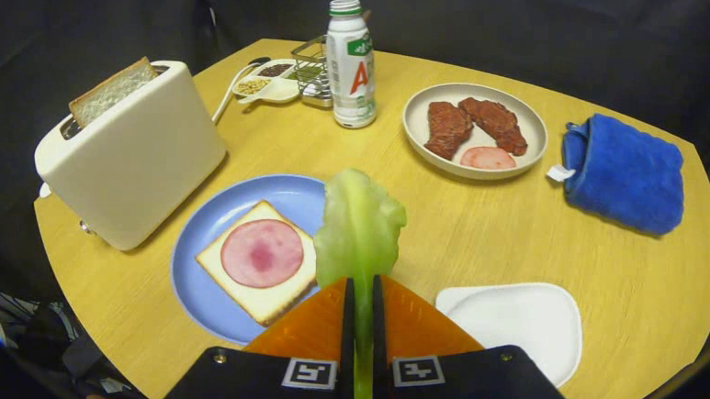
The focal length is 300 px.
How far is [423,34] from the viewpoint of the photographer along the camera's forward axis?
1.817 ft

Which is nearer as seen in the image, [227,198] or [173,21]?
[227,198]

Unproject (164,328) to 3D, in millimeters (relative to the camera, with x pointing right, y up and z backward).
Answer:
(-211, -175, -258)

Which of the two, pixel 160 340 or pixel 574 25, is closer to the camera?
pixel 160 340

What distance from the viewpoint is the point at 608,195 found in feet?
0.871

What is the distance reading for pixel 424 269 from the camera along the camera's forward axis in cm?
28.0

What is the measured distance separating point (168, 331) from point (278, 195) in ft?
0.757

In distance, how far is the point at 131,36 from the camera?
555 millimetres

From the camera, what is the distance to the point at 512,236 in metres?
0.285

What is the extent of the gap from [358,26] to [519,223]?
326 millimetres

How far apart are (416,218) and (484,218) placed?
0.245 ft

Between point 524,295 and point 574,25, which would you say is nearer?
point 524,295

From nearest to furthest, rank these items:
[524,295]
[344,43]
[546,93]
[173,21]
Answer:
[524,295] < [344,43] < [546,93] < [173,21]

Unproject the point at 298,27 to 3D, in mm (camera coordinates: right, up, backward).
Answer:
(-161, 526, -675)

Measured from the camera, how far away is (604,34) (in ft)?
1.126

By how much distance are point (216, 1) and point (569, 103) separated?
3.446 ft

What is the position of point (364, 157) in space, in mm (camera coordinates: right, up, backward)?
(12, 65, -404)

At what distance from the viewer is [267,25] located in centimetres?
70.6

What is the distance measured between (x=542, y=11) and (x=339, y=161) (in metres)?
0.524

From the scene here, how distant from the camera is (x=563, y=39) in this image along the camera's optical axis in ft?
1.345

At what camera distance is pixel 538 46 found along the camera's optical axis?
0.452 metres

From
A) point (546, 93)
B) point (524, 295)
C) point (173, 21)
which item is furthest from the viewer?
point (173, 21)

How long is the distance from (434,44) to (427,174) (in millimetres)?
414
